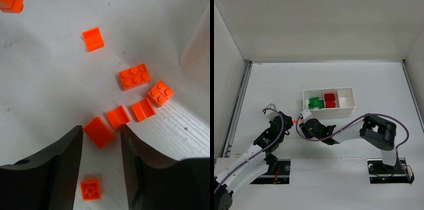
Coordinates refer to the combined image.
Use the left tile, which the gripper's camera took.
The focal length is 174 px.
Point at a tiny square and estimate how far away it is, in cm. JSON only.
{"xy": [90, 189], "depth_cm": 14.7}
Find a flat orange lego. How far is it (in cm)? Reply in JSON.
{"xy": [99, 131], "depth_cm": 14.8}
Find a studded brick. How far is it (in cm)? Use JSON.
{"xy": [135, 76], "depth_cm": 14.6}
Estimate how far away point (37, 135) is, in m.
0.158
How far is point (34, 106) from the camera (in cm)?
16.1
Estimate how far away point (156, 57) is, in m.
0.154
